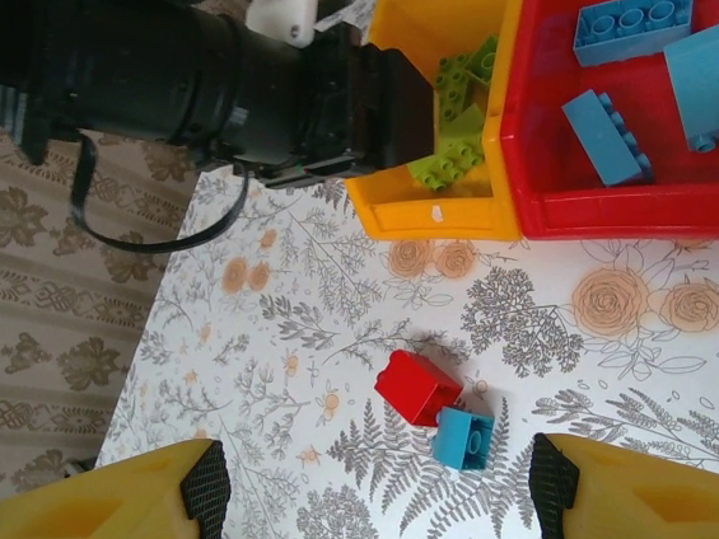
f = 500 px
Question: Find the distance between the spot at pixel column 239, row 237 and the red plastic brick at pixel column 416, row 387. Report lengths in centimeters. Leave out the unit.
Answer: 29.7

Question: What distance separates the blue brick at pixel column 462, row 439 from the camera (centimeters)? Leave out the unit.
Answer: 27.6

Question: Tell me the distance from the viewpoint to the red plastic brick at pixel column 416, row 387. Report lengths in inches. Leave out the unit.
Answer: 12.0

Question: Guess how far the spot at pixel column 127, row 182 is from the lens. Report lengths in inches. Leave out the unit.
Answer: 24.8

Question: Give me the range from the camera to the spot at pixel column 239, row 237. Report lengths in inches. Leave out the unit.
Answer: 20.8

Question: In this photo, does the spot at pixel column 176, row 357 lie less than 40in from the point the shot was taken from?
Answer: yes

